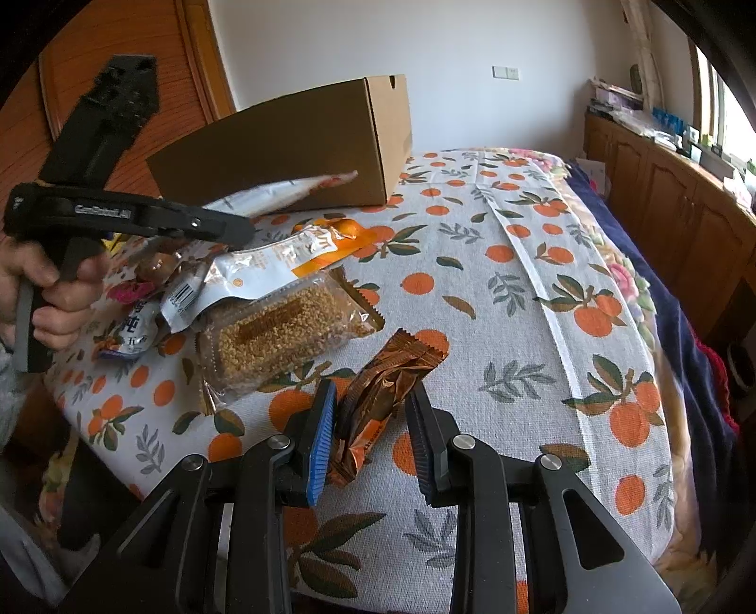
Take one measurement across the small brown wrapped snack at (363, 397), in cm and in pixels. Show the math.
Physical span: about 2.0 cm
Edge pixels: (349, 386), (389, 417)
Apparent span = sqrt((389 - 349)^2 + (417 - 386)^2) = 51 px
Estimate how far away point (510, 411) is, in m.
0.112
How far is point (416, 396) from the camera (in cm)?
9.5
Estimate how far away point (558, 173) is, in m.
0.872
